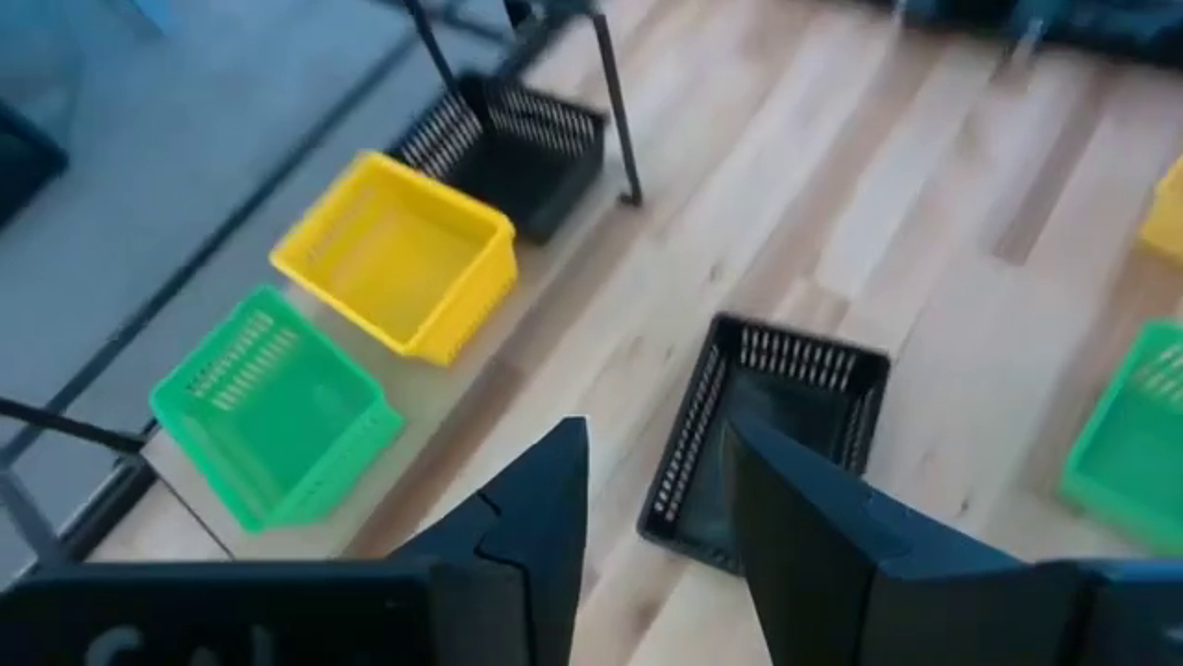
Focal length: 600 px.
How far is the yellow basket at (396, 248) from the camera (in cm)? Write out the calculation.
Physical span ~ 15.8 cm
Opposite edges: (323, 194), (490, 311)
Span in pixels = sqrt((490 - 323)**2 + (311 - 194)**2) = 204 px
Distance = focal length * physical span / span in pixels = 600 * 15.8 / 204 = 46.5 cm
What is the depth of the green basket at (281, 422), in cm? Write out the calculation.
Physical span ~ 12.7 cm
Opposite edges: (209, 483), (342, 353)
Span in pixels = sqrt((342 - 209)**2 + (483 - 353)**2) = 186 px
Distance = focal length * physical span / span in pixels = 600 * 12.7 / 186 = 41.0 cm
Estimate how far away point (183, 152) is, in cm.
217.1
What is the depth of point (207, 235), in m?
1.941
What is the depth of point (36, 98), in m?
2.550
